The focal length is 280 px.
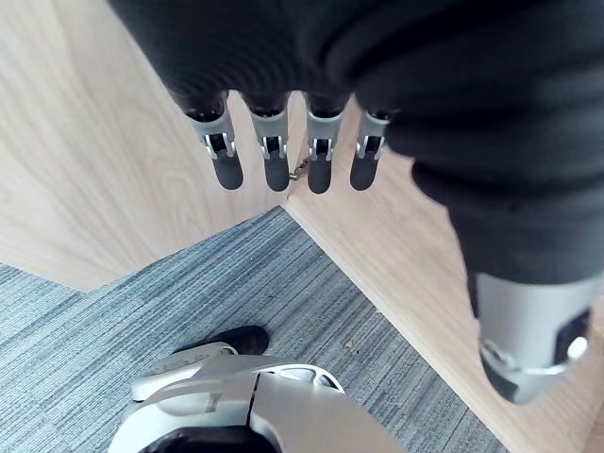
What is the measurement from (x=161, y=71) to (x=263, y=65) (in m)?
0.026

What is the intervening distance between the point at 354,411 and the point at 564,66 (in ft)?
0.398

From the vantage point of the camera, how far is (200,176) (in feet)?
1.277

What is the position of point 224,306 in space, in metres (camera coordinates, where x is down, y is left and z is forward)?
(0.150, 0.185, 0.605)

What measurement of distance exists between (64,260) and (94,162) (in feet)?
0.644

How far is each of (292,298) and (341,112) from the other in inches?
21.78

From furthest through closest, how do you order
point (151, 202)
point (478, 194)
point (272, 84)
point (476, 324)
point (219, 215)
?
1. point (476, 324)
2. point (219, 215)
3. point (151, 202)
4. point (272, 84)
5. point (478, 194)

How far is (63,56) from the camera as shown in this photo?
7.32 inches

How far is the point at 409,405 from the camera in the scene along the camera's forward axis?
0.611 meters

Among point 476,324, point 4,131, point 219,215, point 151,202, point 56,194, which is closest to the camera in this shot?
point 4,131

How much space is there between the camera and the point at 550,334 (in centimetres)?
5.1

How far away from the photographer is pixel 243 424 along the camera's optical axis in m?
0.107

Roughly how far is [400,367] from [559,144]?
2.269ft

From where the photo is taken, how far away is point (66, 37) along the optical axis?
0.178 m

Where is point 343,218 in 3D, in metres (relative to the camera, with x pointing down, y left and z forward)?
(-0.038, -0.075, 0.656)

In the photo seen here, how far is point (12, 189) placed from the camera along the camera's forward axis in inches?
9.82

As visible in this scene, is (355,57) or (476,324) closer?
(355,57)

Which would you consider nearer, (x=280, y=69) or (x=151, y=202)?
(x=280, y=69)

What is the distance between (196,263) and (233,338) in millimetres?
179

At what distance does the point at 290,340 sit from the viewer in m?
0.608

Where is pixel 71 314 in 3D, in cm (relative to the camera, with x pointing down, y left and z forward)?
(15.2, 45.9, 54.6)

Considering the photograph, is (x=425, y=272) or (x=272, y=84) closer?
(x=272, y=84)

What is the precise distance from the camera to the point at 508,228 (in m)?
0.044
